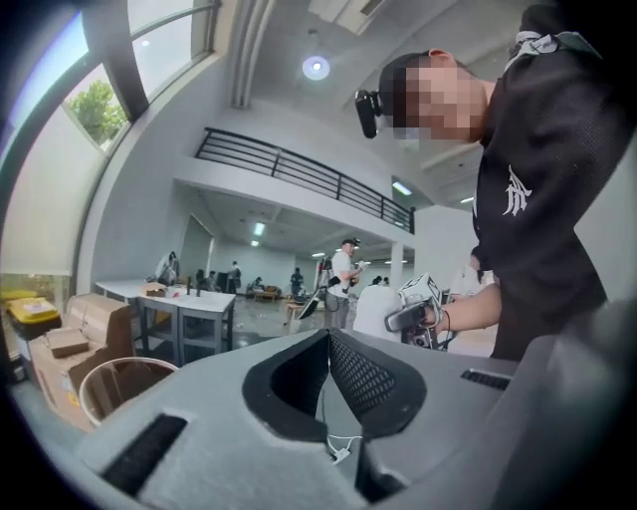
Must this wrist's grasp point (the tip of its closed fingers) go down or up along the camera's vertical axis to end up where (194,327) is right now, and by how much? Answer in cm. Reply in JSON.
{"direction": "down", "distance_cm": 71.7}

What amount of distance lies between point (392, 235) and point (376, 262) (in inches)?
88.76

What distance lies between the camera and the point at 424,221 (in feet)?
14.51

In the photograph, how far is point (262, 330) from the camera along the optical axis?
123.19 inches

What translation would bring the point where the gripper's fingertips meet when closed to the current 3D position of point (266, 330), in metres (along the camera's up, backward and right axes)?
(-1.687, -3.034, -1.377)

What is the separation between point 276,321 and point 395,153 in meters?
6.91

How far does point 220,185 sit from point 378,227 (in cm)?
357.0

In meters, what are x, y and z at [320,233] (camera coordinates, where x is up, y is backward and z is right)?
(0.700, -4.884, -0.149)

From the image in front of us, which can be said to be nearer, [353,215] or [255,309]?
[353,215]

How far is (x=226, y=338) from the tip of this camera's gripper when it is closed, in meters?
2.17

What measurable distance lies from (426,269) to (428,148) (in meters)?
4.46

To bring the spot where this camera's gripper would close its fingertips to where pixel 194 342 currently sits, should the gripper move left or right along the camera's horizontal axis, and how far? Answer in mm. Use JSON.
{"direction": "left", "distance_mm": 1127}

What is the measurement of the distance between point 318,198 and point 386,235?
214.0 cm

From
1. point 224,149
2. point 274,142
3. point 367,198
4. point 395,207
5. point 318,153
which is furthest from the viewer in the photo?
point 395,207

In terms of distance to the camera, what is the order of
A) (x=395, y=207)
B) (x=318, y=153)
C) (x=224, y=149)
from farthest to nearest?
(x=395, y=207) → (x=318, y=153) → (x=224, y=149)

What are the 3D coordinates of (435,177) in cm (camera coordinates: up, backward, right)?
(347.9, -547.7, 493.8)

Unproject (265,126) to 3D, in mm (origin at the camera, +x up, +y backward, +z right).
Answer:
(2959, -2699, -1382)

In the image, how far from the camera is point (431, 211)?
422.5 centimetres

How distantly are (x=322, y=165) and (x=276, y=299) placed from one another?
6.15 meters

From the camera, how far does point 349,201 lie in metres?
3.68

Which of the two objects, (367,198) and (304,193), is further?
(367,198)

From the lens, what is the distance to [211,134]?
210.8cm

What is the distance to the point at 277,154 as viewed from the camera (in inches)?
108.86

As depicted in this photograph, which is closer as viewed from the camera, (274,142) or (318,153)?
(274,142)

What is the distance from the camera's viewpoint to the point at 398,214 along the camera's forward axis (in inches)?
182.60

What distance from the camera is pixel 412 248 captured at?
4570mm

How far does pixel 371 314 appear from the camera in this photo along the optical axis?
22.8 cm
